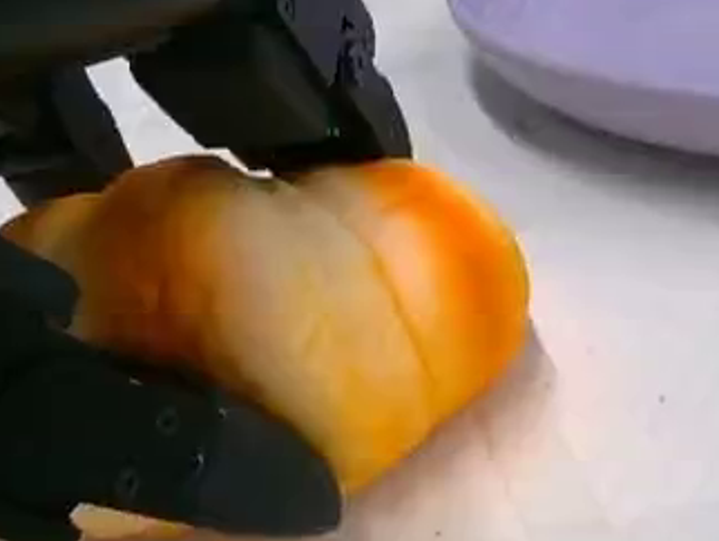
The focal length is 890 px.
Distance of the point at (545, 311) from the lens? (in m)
0.176 m
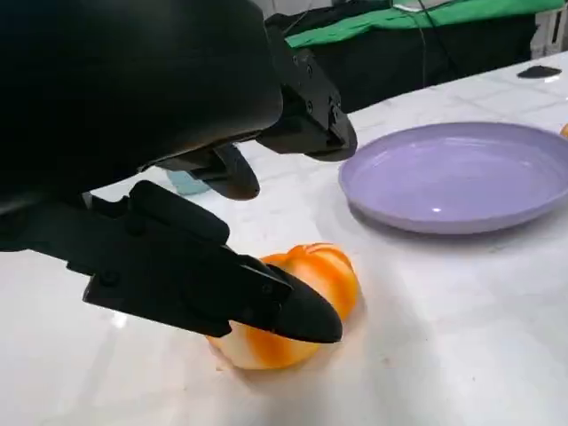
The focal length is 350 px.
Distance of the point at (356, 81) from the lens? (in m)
0.857 m
